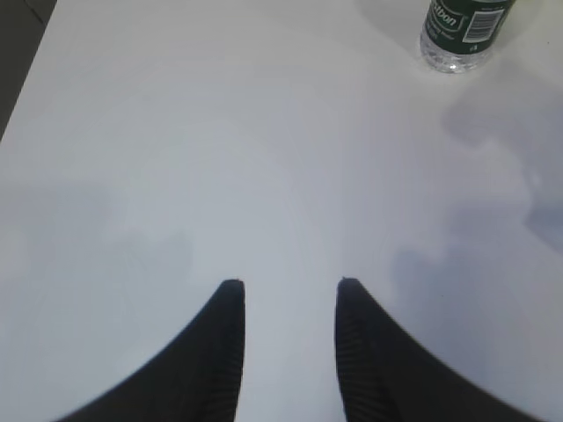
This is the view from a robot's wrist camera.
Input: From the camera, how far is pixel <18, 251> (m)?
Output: 0.339 m
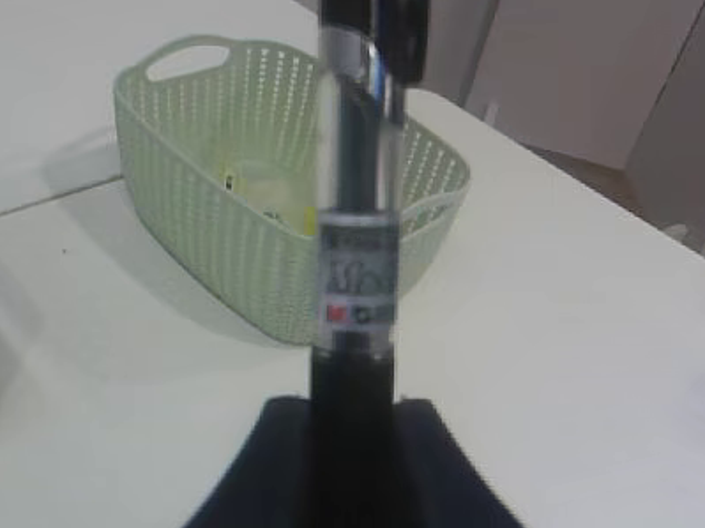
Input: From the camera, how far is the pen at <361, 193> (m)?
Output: 0.106 m
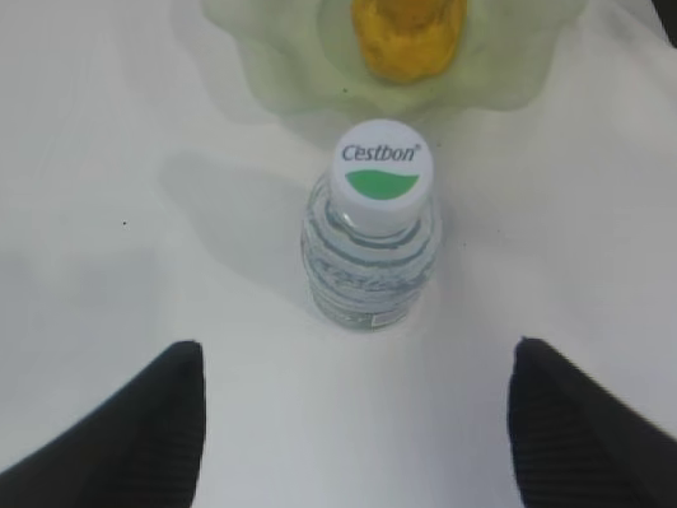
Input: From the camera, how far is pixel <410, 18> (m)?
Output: 0.332 m
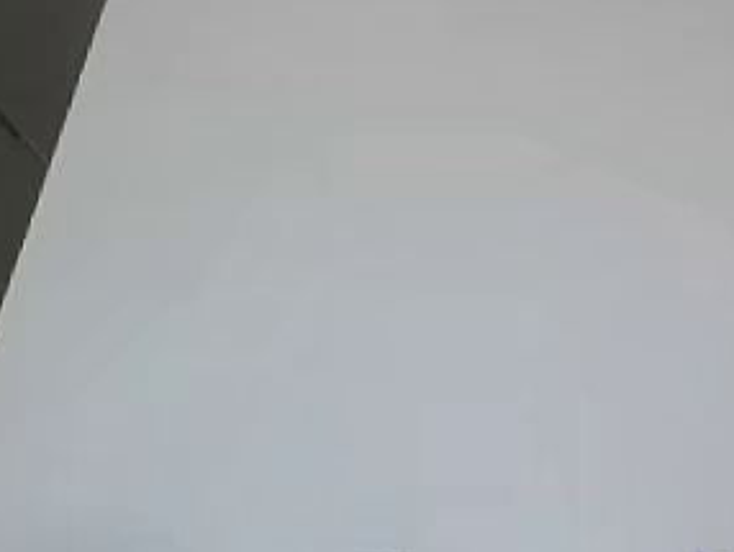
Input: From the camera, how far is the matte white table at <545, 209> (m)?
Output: 0.434 m
